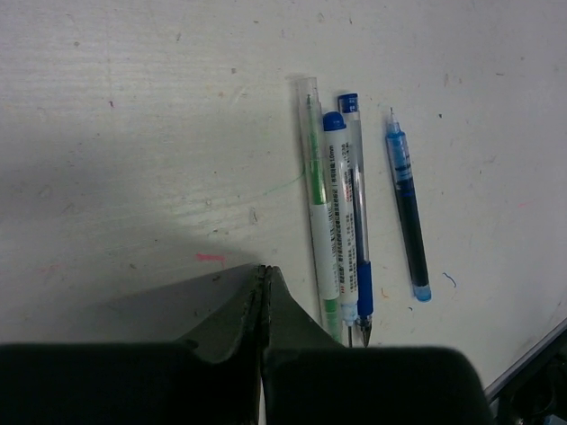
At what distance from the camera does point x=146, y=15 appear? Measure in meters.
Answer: 0.109
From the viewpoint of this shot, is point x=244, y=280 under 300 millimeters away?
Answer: yes
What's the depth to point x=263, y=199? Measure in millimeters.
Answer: 145
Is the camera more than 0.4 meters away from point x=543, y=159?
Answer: no
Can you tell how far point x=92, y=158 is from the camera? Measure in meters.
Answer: 0.108
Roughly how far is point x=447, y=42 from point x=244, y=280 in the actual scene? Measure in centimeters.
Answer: 17.2
